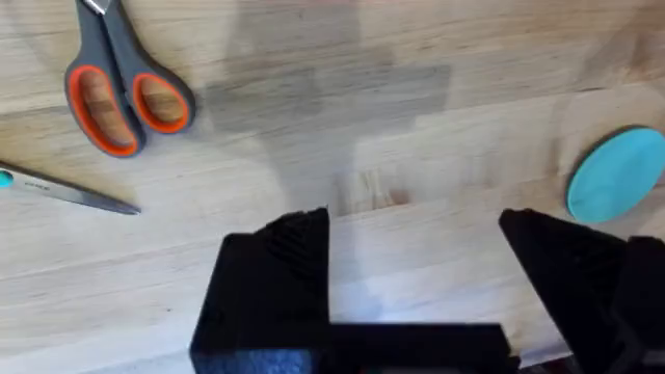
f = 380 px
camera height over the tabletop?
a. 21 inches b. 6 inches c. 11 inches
c. 11 inches
